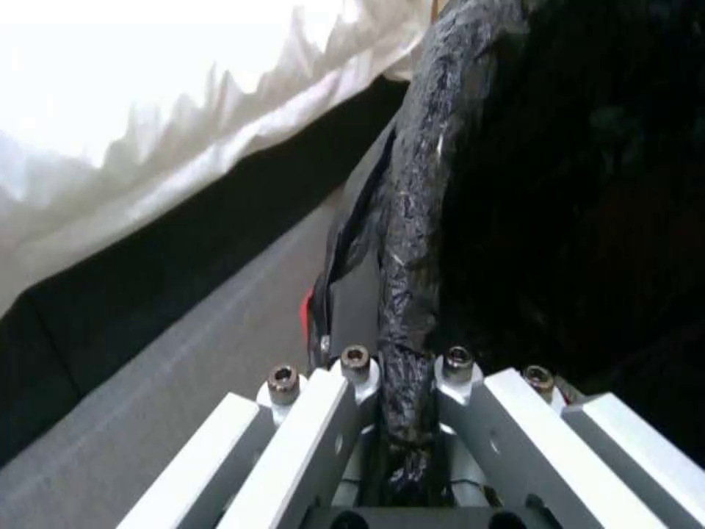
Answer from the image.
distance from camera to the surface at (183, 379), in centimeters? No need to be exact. Approx. 41 cm
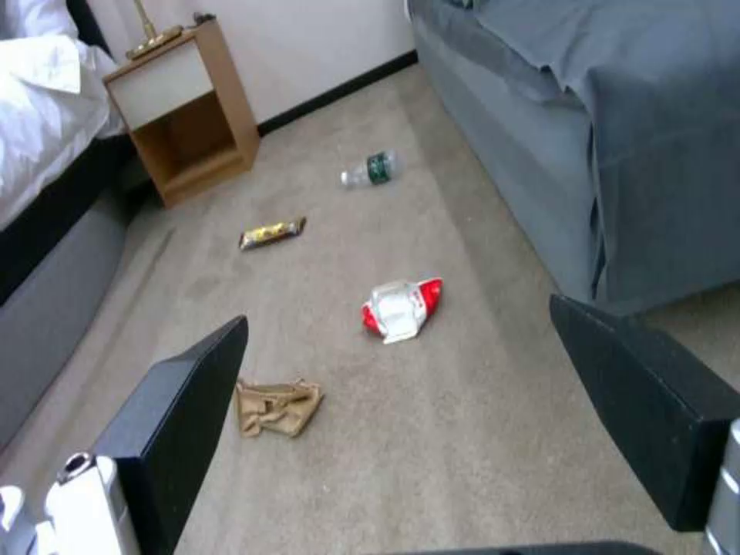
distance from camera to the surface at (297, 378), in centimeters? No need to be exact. Approx. 72 cm
